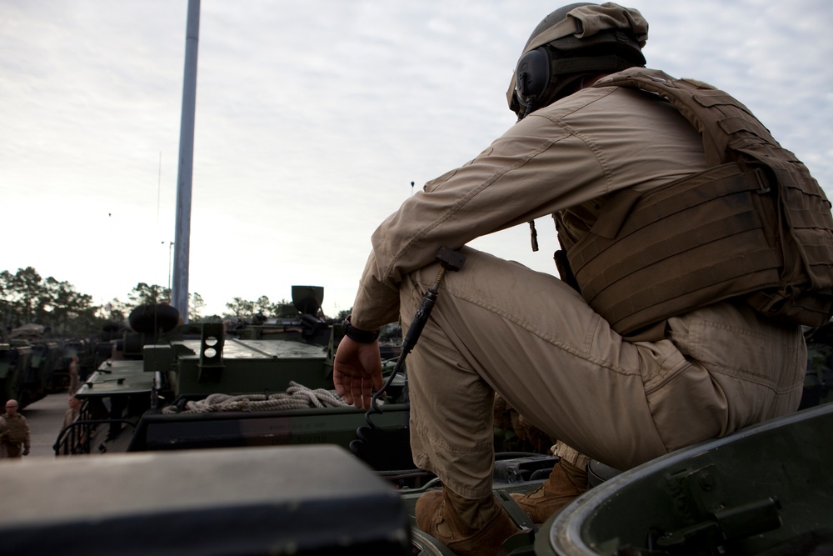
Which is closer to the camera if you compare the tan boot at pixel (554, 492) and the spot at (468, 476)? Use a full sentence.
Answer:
Of the tan boot at pixel (554, 492) and the spot at (468, 476), the lower depth value goes to the spot at (468, 476).
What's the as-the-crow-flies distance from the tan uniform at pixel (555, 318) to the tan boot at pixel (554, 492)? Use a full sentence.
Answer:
The tan uniform at pixel (555, 318) and the tan boot at pixel (554, 492) are 66 centimeters apart.
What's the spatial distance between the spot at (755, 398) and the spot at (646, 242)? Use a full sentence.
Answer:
The real-world distance between the spot at (755, 398) and the spot at (646, 242) is approximately 41 centimeters.
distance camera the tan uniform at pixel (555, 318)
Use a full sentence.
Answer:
The range from the camera to the tan uniform at pixel (555, 318) is 222 centimeters.
